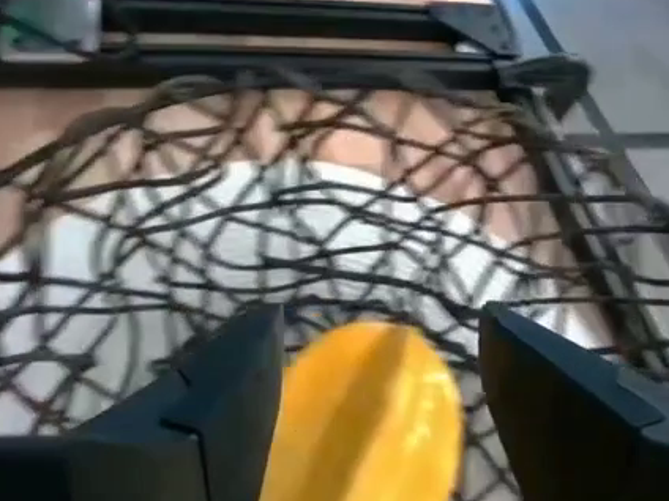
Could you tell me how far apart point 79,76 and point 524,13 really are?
2108 millimetres
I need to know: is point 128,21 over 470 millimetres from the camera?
no
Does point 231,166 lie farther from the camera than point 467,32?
no
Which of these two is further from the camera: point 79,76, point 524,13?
point 524,13
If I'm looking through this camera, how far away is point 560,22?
2039 millimetres
